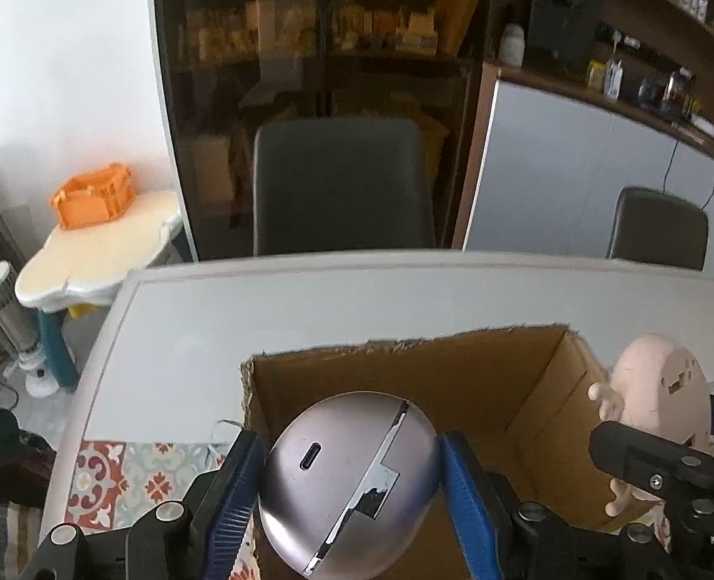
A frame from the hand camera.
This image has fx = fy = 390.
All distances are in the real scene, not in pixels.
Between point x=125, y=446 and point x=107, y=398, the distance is 3 in.
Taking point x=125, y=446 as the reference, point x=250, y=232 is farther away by 37 in.
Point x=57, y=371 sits 42 in from the camera.
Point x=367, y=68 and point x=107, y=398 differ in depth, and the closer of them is point x=107, y=398.
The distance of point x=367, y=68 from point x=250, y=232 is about 26 in.
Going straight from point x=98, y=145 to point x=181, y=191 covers 22 in.
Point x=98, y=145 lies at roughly 46 in from the camera.
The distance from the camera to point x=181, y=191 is 41 in.
